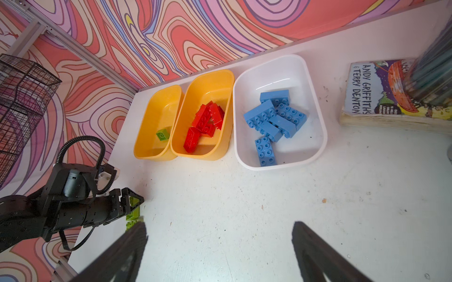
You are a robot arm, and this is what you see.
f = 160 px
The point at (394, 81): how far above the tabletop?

Roughly 2.2 centimetres

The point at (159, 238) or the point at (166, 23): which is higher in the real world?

The point at (166, 23)

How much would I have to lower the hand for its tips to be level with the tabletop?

Roughly 25.6 centimetres

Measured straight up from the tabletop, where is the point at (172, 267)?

Roughly 0.0 centimetres

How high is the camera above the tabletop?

Roughly 34.9 centimetres

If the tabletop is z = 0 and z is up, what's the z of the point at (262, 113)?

Roughly 6.4 centimetres

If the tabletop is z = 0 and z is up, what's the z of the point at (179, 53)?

Roughly 7.3 centimetres

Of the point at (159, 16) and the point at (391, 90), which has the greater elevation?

The point at (159, 16)

